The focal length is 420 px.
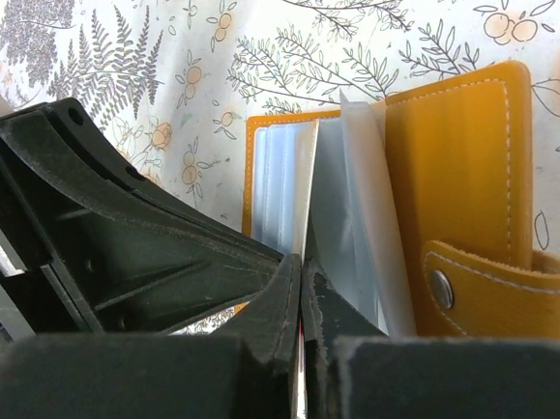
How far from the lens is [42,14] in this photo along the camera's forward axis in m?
0.39

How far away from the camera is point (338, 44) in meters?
0.20

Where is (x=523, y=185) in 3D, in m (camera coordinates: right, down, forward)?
(0.060, -0.006, 0.099)

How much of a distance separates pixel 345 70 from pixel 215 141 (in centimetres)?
8.7

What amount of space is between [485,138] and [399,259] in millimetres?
51

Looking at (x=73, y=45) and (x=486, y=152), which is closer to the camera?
(x=486, y=152)

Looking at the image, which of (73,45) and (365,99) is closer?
(365,99)

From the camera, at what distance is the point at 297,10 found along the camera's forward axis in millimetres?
212

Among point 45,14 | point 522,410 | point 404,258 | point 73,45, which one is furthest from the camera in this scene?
point 45,14

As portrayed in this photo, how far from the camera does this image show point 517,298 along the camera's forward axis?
94 millimetres

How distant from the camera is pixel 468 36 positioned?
15.9cm

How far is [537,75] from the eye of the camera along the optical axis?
0.470 ft

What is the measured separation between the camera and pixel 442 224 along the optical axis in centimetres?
12.2

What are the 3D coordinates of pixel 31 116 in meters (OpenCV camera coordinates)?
(-0.088, -0.033, 0.152)

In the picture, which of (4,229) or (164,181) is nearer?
(4,229)

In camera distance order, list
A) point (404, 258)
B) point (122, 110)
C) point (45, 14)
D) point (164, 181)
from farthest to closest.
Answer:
1. point (45, 14)
2. point (122, 110)
3. point (164, 181)
4. point (404, 258)

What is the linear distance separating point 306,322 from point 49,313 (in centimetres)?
12.5

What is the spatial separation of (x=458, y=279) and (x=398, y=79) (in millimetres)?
99

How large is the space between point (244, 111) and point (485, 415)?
8.45 inches

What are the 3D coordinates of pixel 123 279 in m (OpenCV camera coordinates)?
(-0.066, 0.030, 0.180)

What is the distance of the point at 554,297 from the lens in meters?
0.09

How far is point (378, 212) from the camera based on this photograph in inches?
5.44

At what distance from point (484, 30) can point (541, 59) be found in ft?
0.08
